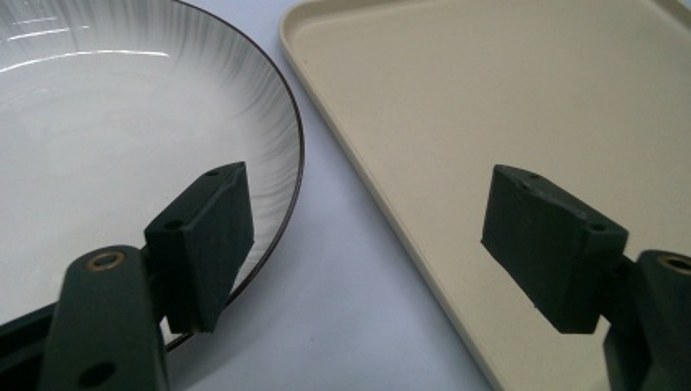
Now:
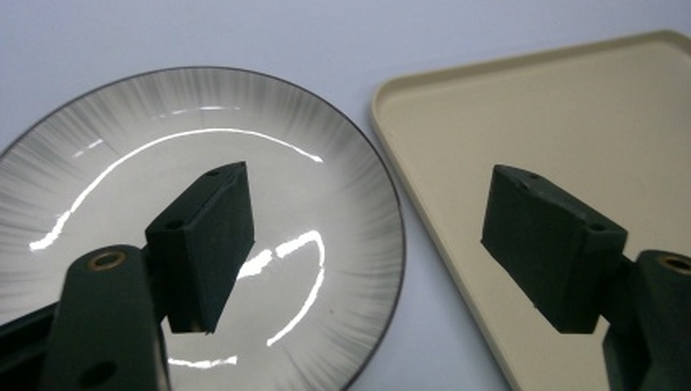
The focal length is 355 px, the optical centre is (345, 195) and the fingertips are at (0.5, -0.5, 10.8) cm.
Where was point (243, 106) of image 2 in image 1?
[124, 31]
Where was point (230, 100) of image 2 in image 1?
[107, 23]
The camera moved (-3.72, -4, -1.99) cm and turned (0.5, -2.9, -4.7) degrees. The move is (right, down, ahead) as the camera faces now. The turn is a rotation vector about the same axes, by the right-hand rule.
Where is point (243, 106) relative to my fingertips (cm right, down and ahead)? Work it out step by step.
In image 1: (124, 31)
Lens distortion: small
With the camera's turn undone = (124, 31) rotated by (-0.5, 2.9, 4.7) degrees = (162, 23)
Shift in y = 23 - 106 = -83 px
Pixels from centre = 23 - 195 = -172 px
Depth = (focal length * move down - pixels from centre * move ahead) / shift = (355 * (-4) - (-172) * (-1.99)) / (-83) = (-1420 - 342.28) / (-83) = -1762.28 / (-83) = 21.2 cm
Right of the camera = (x - centre x) * depth / focal length = (243 - 345) * 21.2 / 355 = -6.1 cm
Down from the camera = (y - centre y) * depth / focal length = (106 - 195) * 21.2 / 355 = -5.3 cm
Offset = (right, down, depth) - fingertips = (-6.1, -5.3, 21.2) - (0.5, -0.5, 10.8) = (-6.6, -4.8, 10.4) cm
Is that point where the fingertips would close? no
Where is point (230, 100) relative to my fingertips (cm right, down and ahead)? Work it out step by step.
In image 1: (107, 23)
Lens distortion: small
With the camera's turn undone = (107, 23) rotated by (-0.5, 2.9, 4.7) degrees = (147, 14)
Shift in y = 14 - 100 = -86 px
Pixels from centre = 14 - 195 = -181 px
Depth = (focal length * move down - pixels from centre * move ahead) / shift = (355 * (-4) - (-181) * (-1.99)) / (-86) = (-1420 - 360.19) / (-86) = -1780.19 / (-86) = 20.7 cm
Right of the camera = (x - centre x) * depth / focal length = (230 - 345) * 20.7 / 355 = -6.7 cm
Down from the camera = (y - centre y) * depth / focal length = (100 - 195) * 20.7 / 355 = -5.5 cm
Offset = (right, down, depth) - fingertips = (-6.7, -5.5, 20.7) - (0.5, -0.5, 10.8) = (-7.2, -5.0, 9.9) cm
Is that point where the fingertips would close? no
